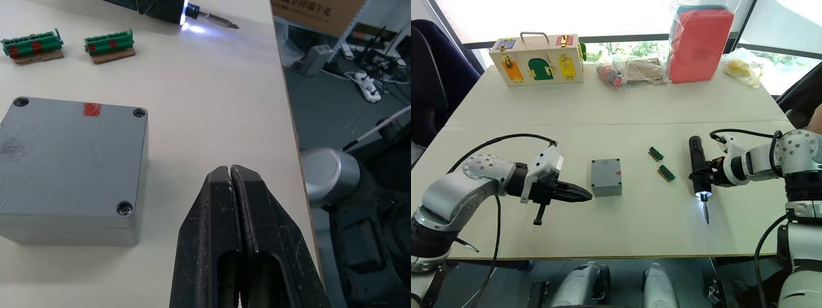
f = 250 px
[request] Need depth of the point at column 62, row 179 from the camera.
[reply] 0.120 m, roughly.
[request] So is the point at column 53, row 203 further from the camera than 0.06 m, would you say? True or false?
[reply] true
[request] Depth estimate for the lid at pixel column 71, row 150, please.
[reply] The camera is 0.129 m from the lid at pixel column 71, row 150.
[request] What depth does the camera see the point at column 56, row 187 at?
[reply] It's about 0.118 m away.
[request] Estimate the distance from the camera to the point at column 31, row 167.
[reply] I'd estimate 0.120 m.
